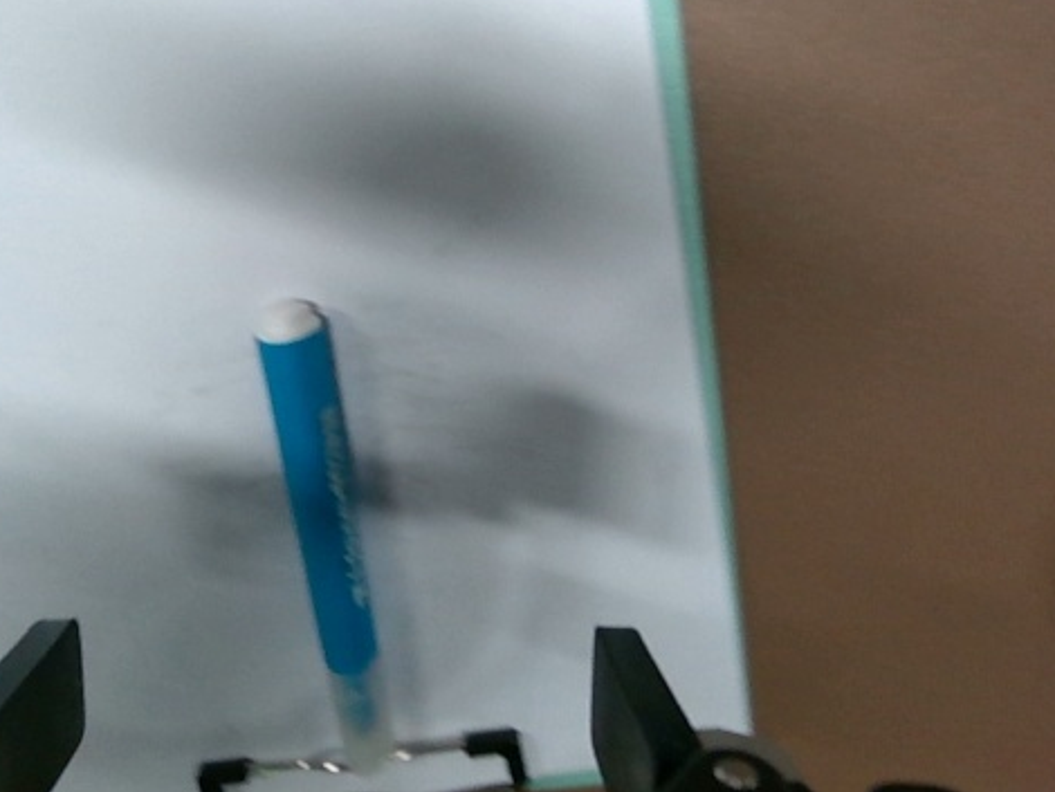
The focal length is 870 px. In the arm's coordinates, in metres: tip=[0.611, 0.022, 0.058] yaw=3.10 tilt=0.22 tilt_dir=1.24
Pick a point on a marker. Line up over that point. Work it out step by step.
Marker: at (319, 508)
Where the gripper would land: (372, 489)
Error right in the image ~ -0.012 m
Error up in the image ~ 0.001 m
Image right, in the arm's axes = (cos(yaw), sin(yaw)) = (cos(3.10), sin(3.10)) = (-0.999, 0.042)
Image up, in the arm's axes = (-sin(yaw), cos(yaw)) = (-0.042, -0.999)
Move = error right * image right + error up * image up = -0.012 * (-0.999, 0.042) + 0.001 * (-0.042, -0.999) = (0.012, -0.002) m
New position = tip + move = (0.611, 0.022) + (0.012, -0.002) = (0.623, 0.020) m
Length of the move = sqrt(0.012**2 + (-0.002)**2) = 0.012 m
Lined up before moving (within 0.02 m)? 0.012 < 0.02, so yes
